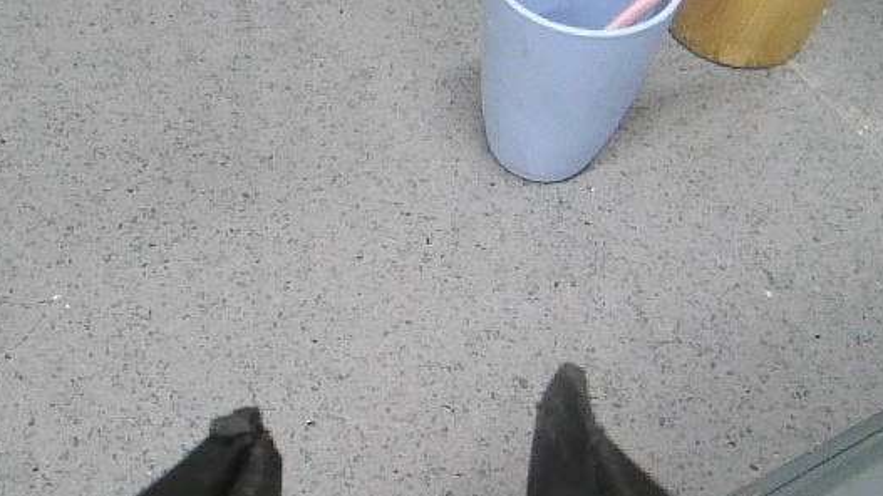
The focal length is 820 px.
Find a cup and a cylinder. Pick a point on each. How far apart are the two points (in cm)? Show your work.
Cup: pixel (562, 77), depth ≈ 32.8 cm
Cylinder: pixel (751, 9), depth ≈ 42.2 cm
Gap across the image ≈ 12.6 cm
Depth gap = 42.2 - 32.8 = 9.4 cm
Distance = √(gap across the image² + depth gap²) = √(12.6² + 9.4²) = 15.7 cm
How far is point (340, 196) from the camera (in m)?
0.394
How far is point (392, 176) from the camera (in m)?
0.401
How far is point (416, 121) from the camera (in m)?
0.421
